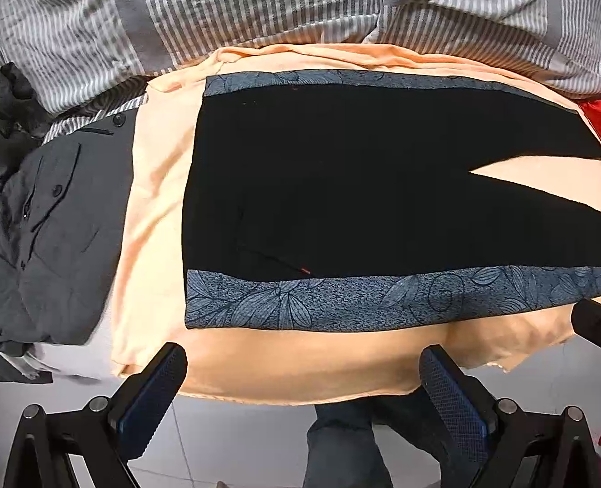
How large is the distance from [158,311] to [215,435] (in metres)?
0.72

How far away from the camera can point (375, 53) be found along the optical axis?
38.8cm

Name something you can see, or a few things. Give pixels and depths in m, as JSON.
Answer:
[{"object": "peach cloth sheet", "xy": [154, 209], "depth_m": 0.335}]

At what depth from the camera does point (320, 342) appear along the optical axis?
0.30m

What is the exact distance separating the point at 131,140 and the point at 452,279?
19.81 inches

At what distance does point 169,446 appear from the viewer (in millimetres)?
743

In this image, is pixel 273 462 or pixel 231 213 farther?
pixel 273 462

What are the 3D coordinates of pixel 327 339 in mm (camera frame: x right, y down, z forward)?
(31, 106, 300)

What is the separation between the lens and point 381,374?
294mm

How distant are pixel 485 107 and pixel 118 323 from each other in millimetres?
672

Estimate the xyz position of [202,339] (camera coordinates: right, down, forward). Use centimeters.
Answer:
(-11.8, 11.3, 30.6)

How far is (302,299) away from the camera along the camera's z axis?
11.51 inches

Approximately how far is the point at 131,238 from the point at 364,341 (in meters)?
0.32

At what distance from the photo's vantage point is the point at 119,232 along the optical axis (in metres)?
0.33

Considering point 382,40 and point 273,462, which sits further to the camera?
point 273,462

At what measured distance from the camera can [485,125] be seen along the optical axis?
0.36m

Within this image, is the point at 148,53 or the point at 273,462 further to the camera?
the point at 273,462

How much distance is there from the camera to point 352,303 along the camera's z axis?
28.8cm
